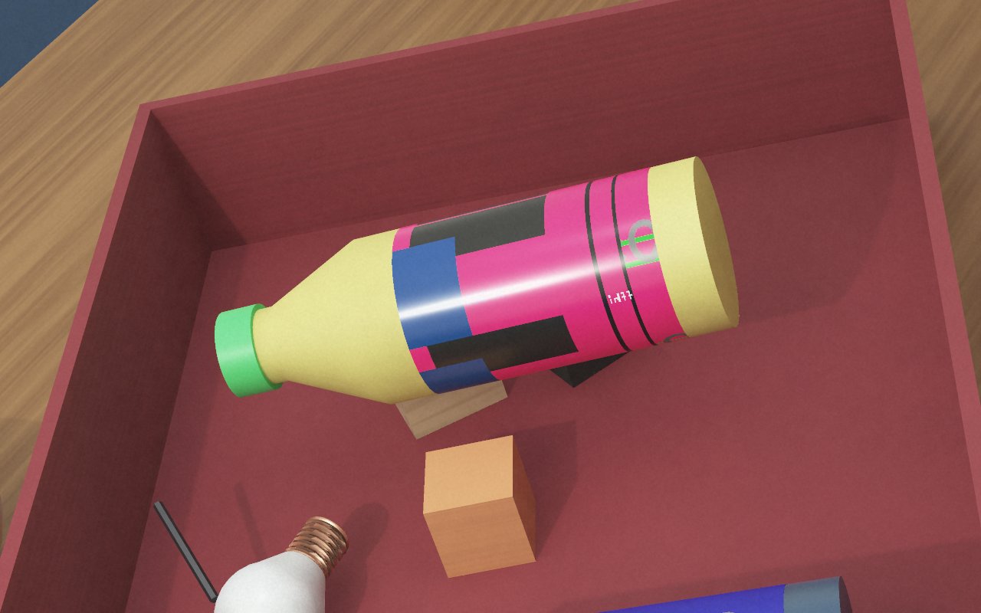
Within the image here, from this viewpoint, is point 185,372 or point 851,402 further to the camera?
point 185,372

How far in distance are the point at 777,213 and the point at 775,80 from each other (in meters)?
0.055

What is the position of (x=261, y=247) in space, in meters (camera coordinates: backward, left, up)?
(-0.926, 0.094, 0.024)

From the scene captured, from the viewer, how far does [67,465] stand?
2.452ft

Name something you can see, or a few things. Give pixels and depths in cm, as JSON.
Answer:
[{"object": "cube", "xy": [480, 506], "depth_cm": 72.4}, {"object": "bulb", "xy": [288, 574], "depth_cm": 71.8}]

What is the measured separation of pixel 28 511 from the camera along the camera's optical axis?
71.2 cm

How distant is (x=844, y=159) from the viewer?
2.840ft

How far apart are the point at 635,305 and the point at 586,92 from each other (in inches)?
7.16

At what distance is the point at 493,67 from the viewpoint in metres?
0.871

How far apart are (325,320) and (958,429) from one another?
20.9cm

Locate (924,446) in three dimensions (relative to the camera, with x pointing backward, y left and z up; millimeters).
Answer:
(-732, -141, -45)

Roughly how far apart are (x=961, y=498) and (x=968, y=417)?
8.4 cm

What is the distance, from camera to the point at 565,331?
2.368 ft

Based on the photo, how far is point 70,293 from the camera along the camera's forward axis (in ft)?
3.092

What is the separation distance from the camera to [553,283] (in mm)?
716

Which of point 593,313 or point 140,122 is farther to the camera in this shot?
point 140,122

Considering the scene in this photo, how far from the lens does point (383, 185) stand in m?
0.908
